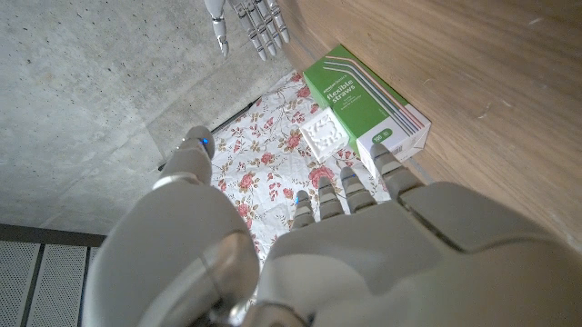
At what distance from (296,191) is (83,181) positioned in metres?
1.066

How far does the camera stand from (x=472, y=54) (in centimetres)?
14.7

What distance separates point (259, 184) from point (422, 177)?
557mm

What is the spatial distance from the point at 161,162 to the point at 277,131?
2.267ft

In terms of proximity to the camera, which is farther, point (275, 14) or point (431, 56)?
point (275, 14)

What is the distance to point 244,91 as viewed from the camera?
0.978m

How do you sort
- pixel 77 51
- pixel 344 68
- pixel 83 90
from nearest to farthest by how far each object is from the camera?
pixel 344 68 → pixel 77 51 → pixel 83 90

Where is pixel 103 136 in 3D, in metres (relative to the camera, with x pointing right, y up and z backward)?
(-0.793, 0.129, -0.876)

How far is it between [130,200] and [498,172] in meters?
1.515

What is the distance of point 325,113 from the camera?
0.979ft

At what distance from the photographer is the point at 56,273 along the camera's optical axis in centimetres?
105.0

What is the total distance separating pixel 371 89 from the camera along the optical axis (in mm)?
279

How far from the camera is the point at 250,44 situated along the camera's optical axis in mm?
841

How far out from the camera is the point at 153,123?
0.918m

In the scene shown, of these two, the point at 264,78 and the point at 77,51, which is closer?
the point at 77,51

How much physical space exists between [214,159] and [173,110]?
26.8 cm

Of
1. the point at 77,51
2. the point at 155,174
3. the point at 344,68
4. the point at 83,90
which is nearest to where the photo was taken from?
the point at 344,68

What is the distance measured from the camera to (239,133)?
917mm

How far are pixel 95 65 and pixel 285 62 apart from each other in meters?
0.712

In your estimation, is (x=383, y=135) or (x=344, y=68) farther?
(x=344, y=68)

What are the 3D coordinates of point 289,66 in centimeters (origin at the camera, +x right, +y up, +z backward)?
(1.6, 45.2, -97.0)

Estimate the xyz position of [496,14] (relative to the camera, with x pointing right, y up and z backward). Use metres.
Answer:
(0.126, 0.085, -0.121)

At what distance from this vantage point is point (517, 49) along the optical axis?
12.1cm
